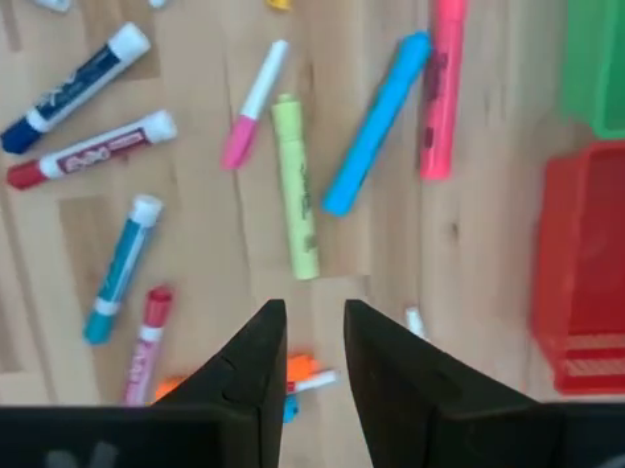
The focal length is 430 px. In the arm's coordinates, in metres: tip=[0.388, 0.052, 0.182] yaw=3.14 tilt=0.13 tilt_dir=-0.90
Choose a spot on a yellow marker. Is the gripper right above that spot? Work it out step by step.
Yellow marker: pixel (295, 187)
Spot straight below the gripper: (313, 197)
Offset right in the picture ~ -0.012 m
Offset up in the picture ~ 0.008 m
Picture right, in the arm's axes = (cos(yaw), sin(yaw)) = (cos(3.14), sin(3.14)) = (-1.000, 0.002)
Picture up, in the arm's axes = (-sin(yaw), cos(yaw)) = (-0.002, -1.000)
Move = offset right * picture right + offset up * picture up = -0.012 * (-1.000, 0.002) + 0.008 * (-0.002, -1.000) = (0.012, -0.008) m
Target = tip + move = (0.388, 0.052) + (0.012, -0.008) = (0.400, 0.044) m
Distance to move = sqrt(0.012**2 + (-0.008)**2) = 0.014 m
Lined up (within 0.02 m)? 0.014 < 0.02, so yes
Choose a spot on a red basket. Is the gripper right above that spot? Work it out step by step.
Red basket: pixel (623, 270)
Spot straight below the gripper: (313, 197)
Offset right in the picture ~ 0.216 m
Offset up in the picture ~ -0.049 m
Picture right, in the arm's axes = (cos(yaw), sin(yaw)) = (cos(3.14), sin(3.14)) = (-1.000, 0.002)
Picture up, in the arm's axes = (-sin(yaw), cos(yaw)) = (-0.002, -1.000)
Move = offset right * picture right + offset up * picture up = 0.216 * (-1.000, 0.002) + (-0.049) * (-0.002, -1.000) = (-0.216, 0.049) m
Target = tip + move = (0.388, 0.052) + (-0.216, 0.049) = (0.172, 0.101) m
Distance to move = sqrt((-0.216)**2 + 0.049**2) = 0.221 m
Lined up (within 0.02 m)? 0.221 >= 0.02, so no
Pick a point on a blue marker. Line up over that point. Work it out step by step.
Blue marker: pixel (377, 122)
Spot straight below the gripper: (313, 197)
Offset right in the picture ~ 0.038 m
Offset up in the picture ~ 0.049 m
Picture right, in the arm's axes = (cos(yaw), sin(yaw)) = (cos(3.14), sin(3.14)) = (-1.000, 0.002)
Picture up, in the arm's axes = (-sin(yaw), cos(yaw)) = (-0.002, -1.000)
Move = offset right * picture right + offset up * picture up = 0.038 * (-1.000, 0.002) + 0.049 * (-0.002, -1.000) = (-0.038, -0.049) m
Target = tip + move = (0.388, 0.052) + (-0.038, -0.049) = (0.350, 0.003) m
Distance to move = sqrt((-0.038)**2 + (-0.049)**2) = 0.062 m
Lined up already (within 0.02 m)? 0.062 >= 0.02, so no
